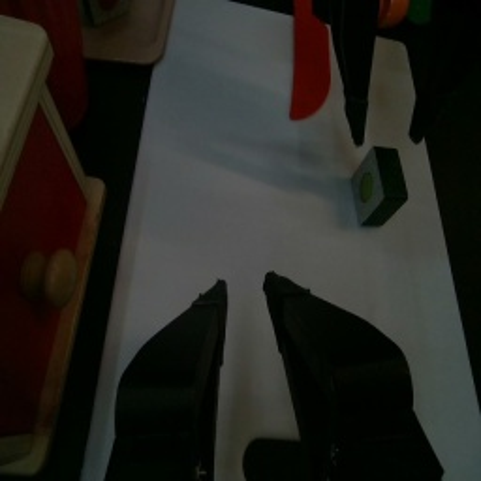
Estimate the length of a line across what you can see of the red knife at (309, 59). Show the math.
Actual span ≈ 3.9 cm
Endpoints: (293, 59), (329, 61)
Span in the image = √((329 − 293)² + (61 − 59)²) = 36 px
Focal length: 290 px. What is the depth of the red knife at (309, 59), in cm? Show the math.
Depth = focal length × actual span / span in the image = 290 × 3.9 / 36 = 31.4 cm
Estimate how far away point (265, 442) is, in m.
0.189
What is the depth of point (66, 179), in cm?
17.9
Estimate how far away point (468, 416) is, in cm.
21.4
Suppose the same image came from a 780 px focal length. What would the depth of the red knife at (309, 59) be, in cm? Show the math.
Depth = focal length × actual span / span in the image = 780 × 3.9 / 36 = 84.5 cm
